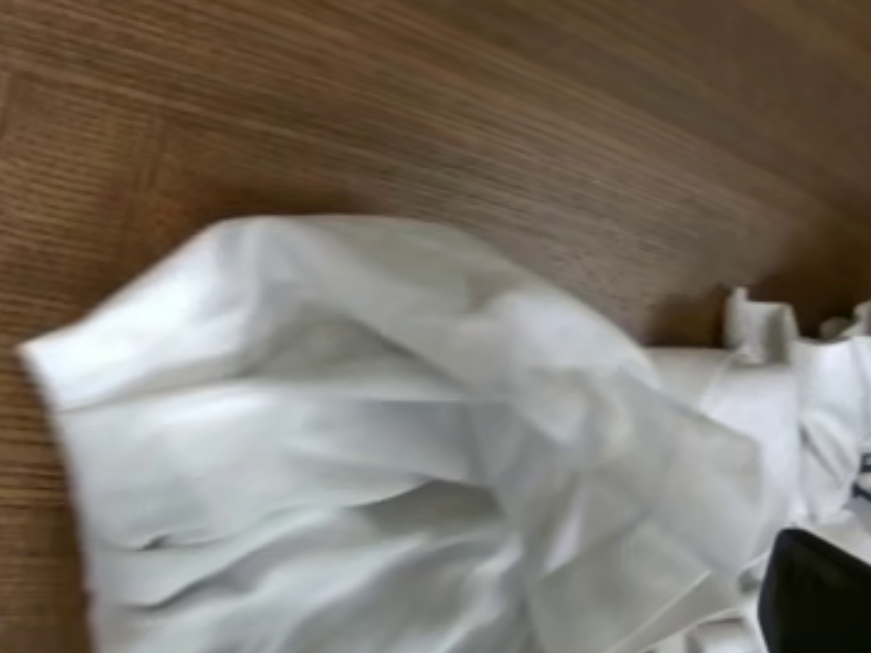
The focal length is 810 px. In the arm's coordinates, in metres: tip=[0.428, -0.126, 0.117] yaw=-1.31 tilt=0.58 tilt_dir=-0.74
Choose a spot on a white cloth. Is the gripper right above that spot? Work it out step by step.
White cloth: pixel (434, 503)
Where the gripper would land: (143, 353)
Error right in the picture ≈ 0.081 m
Error up in the picture ≈ -0.052 m
Picture right, in the arm's axes = (cos(yaw), sin(yaw)) = (cos(-1.31), sin(-1.31)) = (0.258, -0.966)
Picture up, in the arm's axes = (-sin(yaw), cos(yaw)) = (0.966, 0.258)
Move = error right × picture right + error up × picture up = 0.081 × (0.258, -0.966) + (-0.052) × (0.966, 0.258) = (-0.029, -0.092) m
New position = tip + move = (0.428, -0.126) + (-0.029, -0.092) = (0.399, -0.218) m
Length of the move = √((-0.029)² + (-0.092)²) = 0.096 m
Lined up (within 0.02 m)? 0.096 ≥ 0.02, so no
